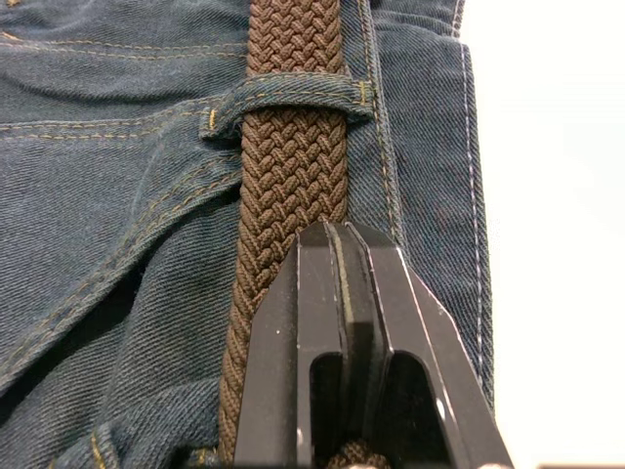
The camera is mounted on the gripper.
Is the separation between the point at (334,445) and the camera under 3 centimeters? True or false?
False.
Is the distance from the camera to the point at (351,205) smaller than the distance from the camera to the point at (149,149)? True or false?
True.
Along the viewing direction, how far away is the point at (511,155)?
11.5 centimeters.
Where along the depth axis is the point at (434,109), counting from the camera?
12.1 centimeters.
